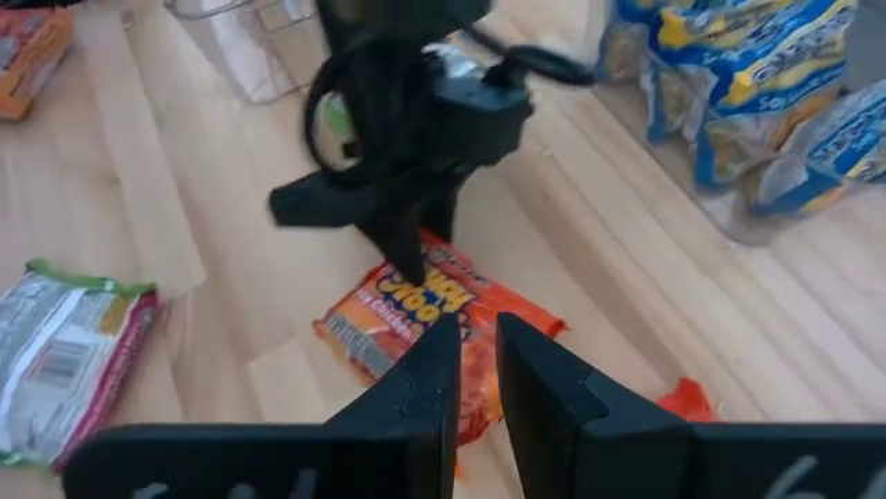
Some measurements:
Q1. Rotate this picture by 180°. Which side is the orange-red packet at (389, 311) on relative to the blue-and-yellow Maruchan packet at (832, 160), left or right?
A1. right

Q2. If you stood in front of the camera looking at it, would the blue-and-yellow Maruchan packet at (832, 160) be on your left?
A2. yes

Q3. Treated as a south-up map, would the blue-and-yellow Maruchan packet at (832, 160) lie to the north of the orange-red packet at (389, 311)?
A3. no

